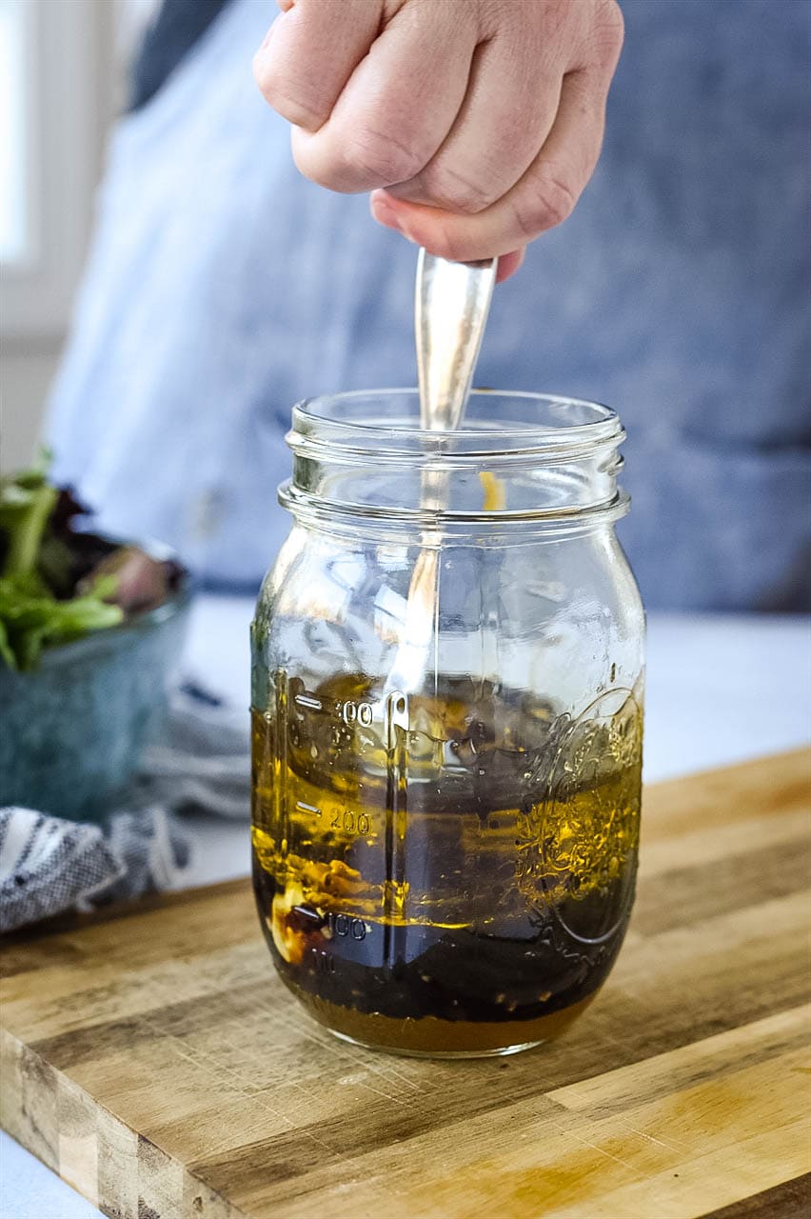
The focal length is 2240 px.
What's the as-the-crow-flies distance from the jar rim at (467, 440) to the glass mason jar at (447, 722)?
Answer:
0.056m
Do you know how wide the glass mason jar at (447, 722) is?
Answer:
0.078m
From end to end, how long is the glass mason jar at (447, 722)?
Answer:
0.133m
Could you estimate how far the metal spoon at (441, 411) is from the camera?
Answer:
0.461m
